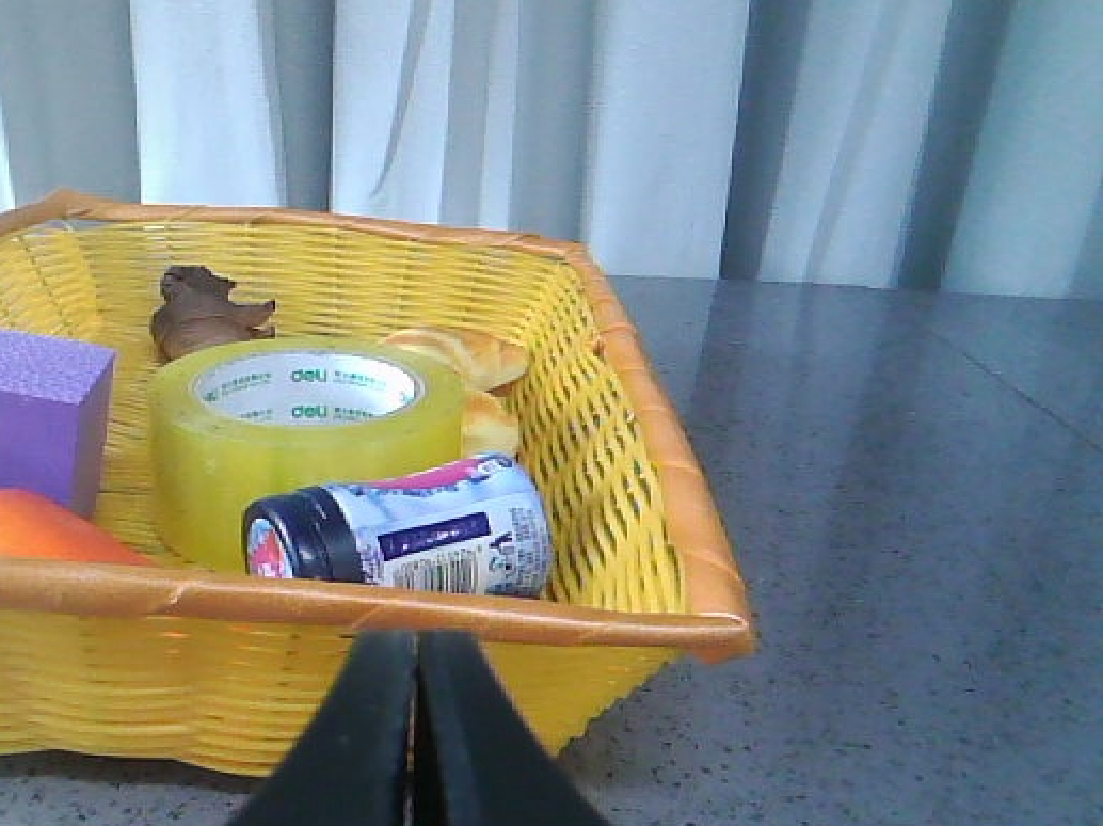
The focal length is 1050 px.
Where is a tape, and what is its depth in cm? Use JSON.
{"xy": [257, 402], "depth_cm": 39.8}
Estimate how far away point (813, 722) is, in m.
0.304
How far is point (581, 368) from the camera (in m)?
0.429
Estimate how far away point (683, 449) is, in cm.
29.8
